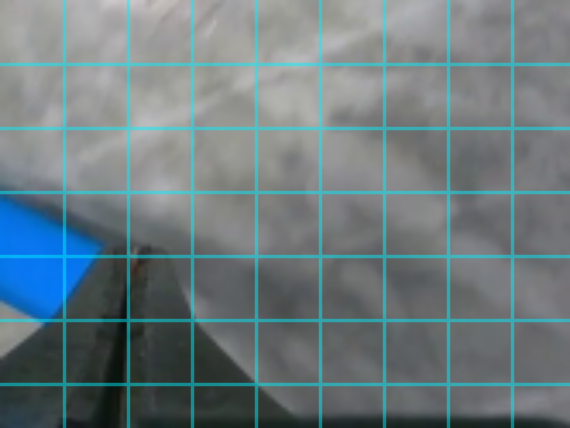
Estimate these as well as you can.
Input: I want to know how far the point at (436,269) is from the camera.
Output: 0.155 m
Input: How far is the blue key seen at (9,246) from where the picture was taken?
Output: 0.156 m
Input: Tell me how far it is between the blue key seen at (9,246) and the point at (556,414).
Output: 0.107 m
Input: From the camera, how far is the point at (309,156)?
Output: 0.150 m
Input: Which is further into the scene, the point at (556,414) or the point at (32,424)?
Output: the point at (556,414)
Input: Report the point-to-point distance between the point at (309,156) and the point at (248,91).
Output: 0.016 m
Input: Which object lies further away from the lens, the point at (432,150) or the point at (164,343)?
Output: the point at (432,150)
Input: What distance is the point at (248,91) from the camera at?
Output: 0.147 m
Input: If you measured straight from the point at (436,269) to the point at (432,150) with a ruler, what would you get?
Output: 0.023 m
